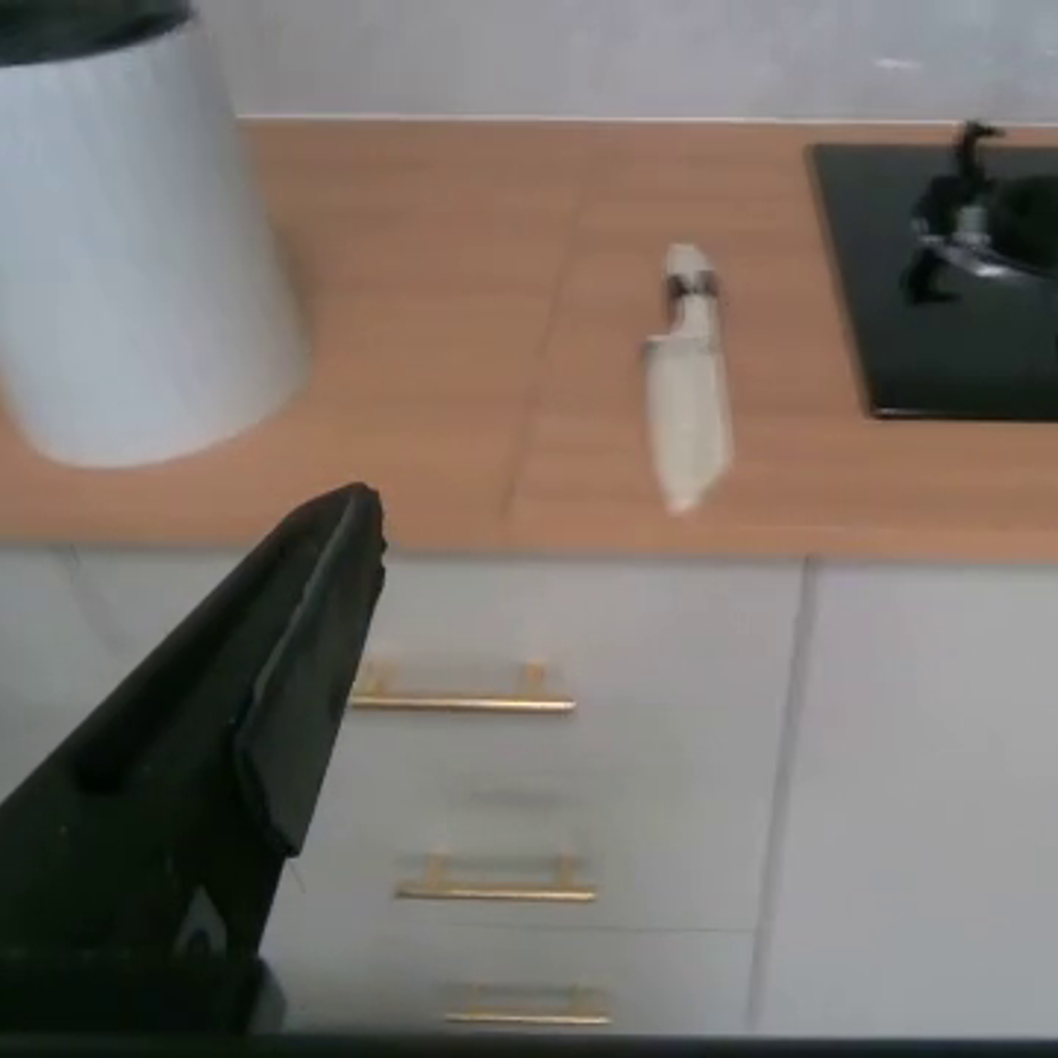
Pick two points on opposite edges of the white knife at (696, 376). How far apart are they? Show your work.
True span ≈ 4.5 cm
Endpoints: (648, 382), (724, 373)
Span in pixels = √((724 − 648)² + (382 − 373)²) = 77 px
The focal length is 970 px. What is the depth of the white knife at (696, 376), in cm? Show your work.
Distance = focal length × true span ÷ span in pixels = 970 × 4.5 ÷ 77 = 56.7 cm
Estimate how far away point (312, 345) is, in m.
0.613
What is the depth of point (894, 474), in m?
0.528
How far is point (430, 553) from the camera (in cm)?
51.1
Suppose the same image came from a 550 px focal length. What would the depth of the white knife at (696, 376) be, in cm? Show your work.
Distance = focal length × true span ÷ span in pixels = 550 × 4.5 ÷ 77 = 32.1 cm
